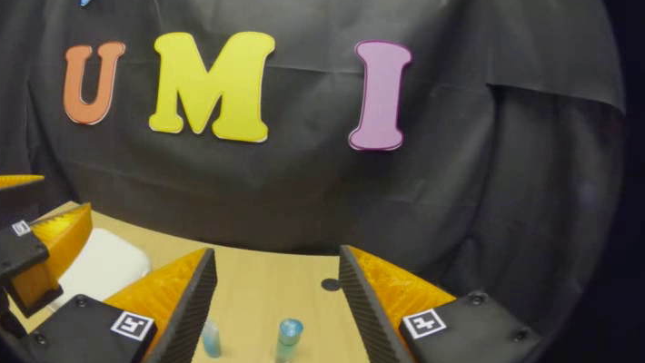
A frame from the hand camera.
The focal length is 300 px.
1. From the viewpoint of this shot, is pixel 25,76 under 30cm away?
no
2. Depth estimate for pixel 74,313, please. Reply in plain English.
Its depth is about 6cm.
3. Is pixel 319,13 in front of pixel 435,338, as seen from the camera?
no
